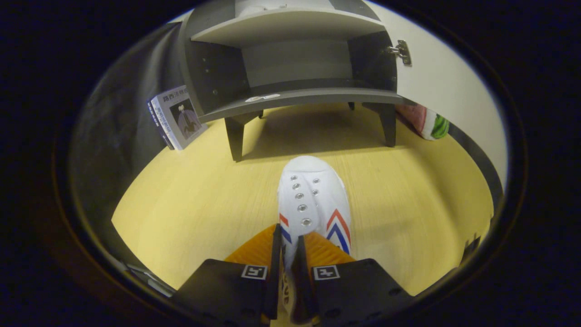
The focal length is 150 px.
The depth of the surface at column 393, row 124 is 0.237 m.
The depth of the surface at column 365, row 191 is 0.199 m.
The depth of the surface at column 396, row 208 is 0.166 m.
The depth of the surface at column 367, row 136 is 0.311 m.
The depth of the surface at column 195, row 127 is 0.462 m.
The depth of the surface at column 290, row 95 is 0.193 m.
